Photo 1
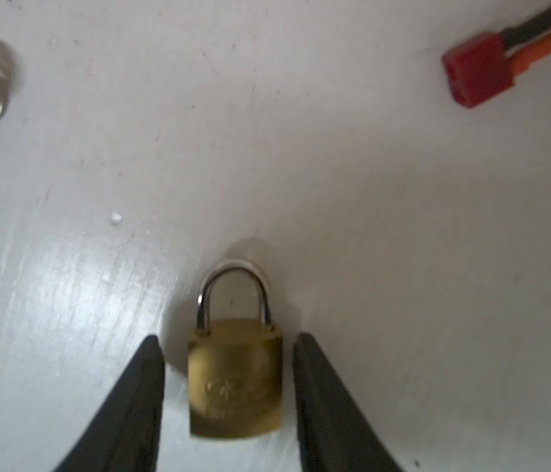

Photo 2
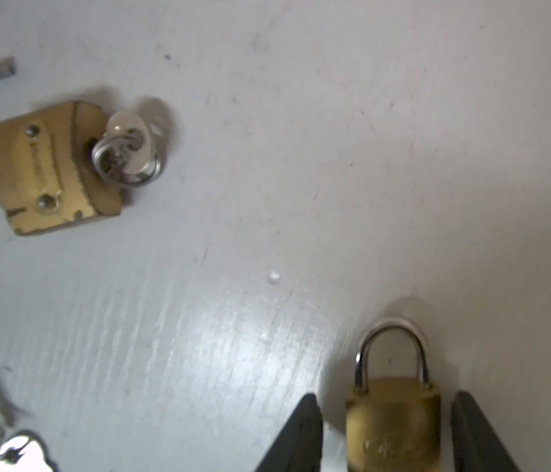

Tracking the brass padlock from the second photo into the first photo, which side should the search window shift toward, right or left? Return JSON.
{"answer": "left"}
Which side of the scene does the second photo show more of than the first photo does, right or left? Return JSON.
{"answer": "left"}
